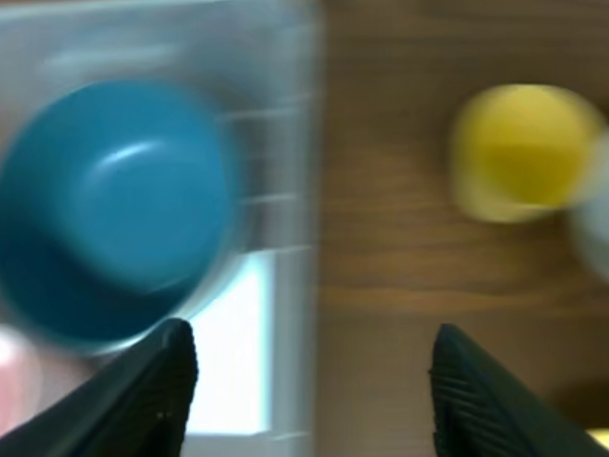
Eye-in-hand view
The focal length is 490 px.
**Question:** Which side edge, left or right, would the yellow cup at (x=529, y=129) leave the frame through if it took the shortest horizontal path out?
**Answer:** right

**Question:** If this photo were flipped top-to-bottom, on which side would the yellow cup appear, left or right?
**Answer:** right

